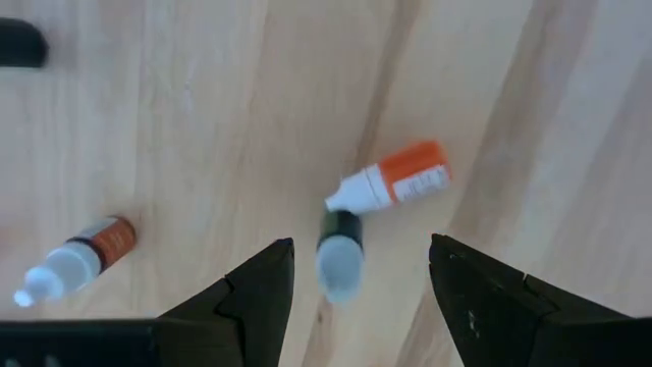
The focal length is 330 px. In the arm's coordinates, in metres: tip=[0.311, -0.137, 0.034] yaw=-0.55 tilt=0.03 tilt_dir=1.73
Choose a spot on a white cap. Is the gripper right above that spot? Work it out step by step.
White cap: pixel (340, 258)
Spot straight below the gripper: (354, 204)
Offset right in the image ≈ -0.006 m
Offset up in the image ≈ -0.014 m
Image right, in the arm's axes = (cos(yaw), sin(yaw)) = (cos(-0.55), sin(-0.55)) = (0.853, -0.523)
Image up, in the arm's axes = (-sin(yaw), cos(yaw)) = (0.523, 0.853)
Move = offset right × image right + offset up × image up = -0.006 × (0.853, -0.523) + (-0.014) × (0.523, 0.853) = (-0.012, -0.009) m
Goal = tip + move = (0.311, -0.137) + (-0.012, -0.009) = (0.299, -0.146) m
Distance to move = √((-0.012)² + (-0.009)²) = 0.015 m
Lined up (within 0.02 m)? 0.015 < 0.02, so yes
